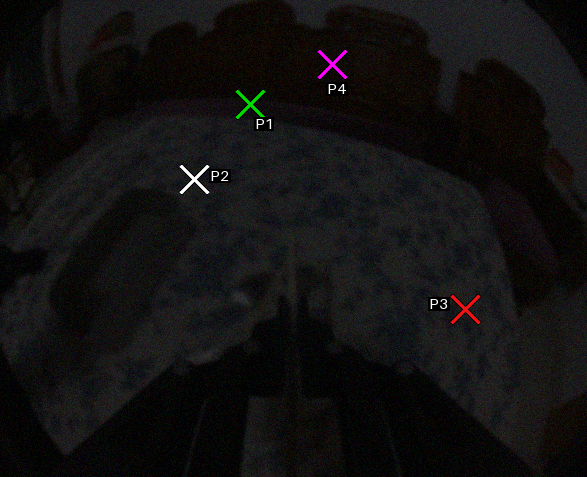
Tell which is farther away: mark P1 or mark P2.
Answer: mark P1
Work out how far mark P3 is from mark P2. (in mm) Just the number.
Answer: 478
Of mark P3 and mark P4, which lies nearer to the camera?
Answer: mark P3
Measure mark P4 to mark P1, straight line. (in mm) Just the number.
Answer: 480
